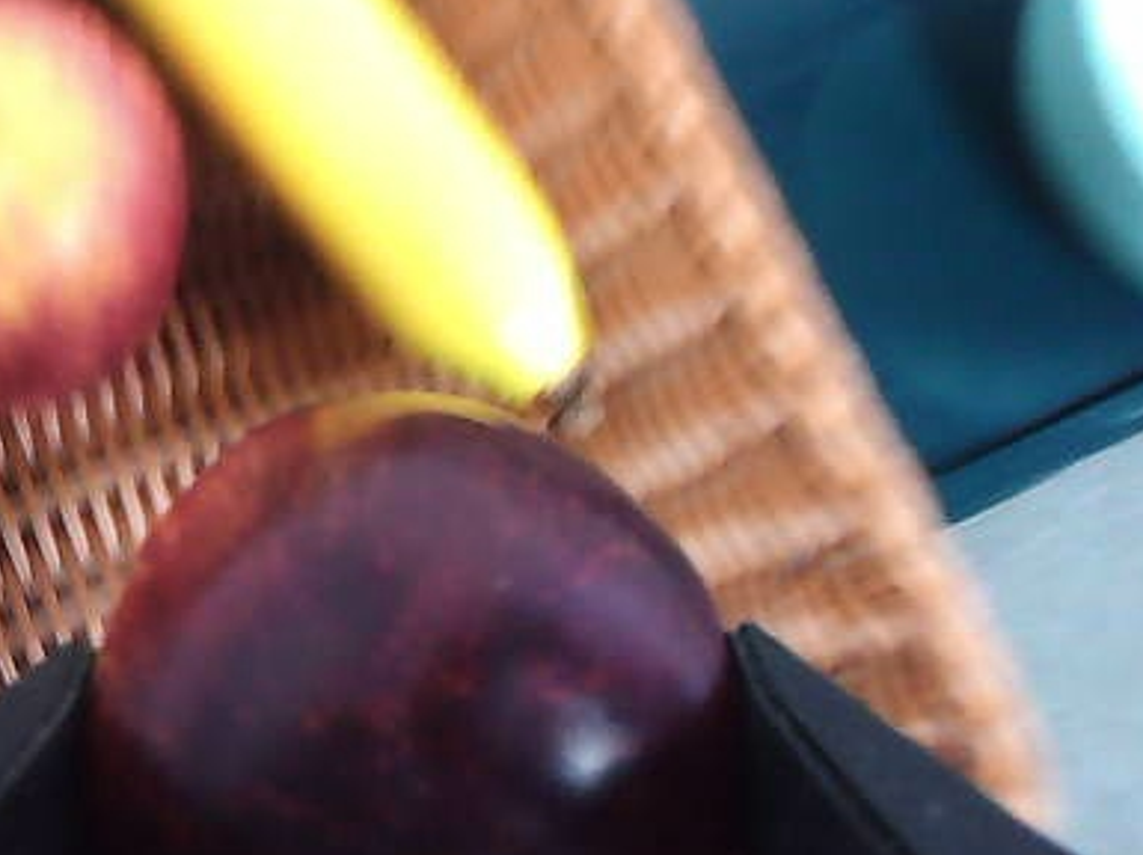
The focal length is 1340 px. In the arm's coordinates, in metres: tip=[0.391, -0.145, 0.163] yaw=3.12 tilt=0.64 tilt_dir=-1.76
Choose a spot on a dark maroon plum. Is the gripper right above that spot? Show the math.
Dark maroon plum: pixel (411, 731)
Where the gripper would land: (428, 672)
Gap right in the image ~ -0.005 m
Gap up in the image ~ -0.005 m
Image right, in the arm's axes = (cos(yaw), sin(yaw)) = (cos(3.12), sin(3.12)) = (-1.000, 0.022)
Image up, in the arm's axes = (-sin(yaw), cos(yaw)) = (-0.022, -1.000)
Move = gap right * image right + gap up * image up = -0.005 * (-1.000, 0.022) + (-0.005) * (-0.022, -1.000) = (0.005, 0.005) m
New position = tip + move = (0.391, -0.145) + (0.005, 0.005) = (0.396, -0.140) m
Length of the move = sqrt(0.005**2 + 0.005**2) = 0.007 m
Lined up (within 0.02 m)? 0.007 < 0.02, so yes
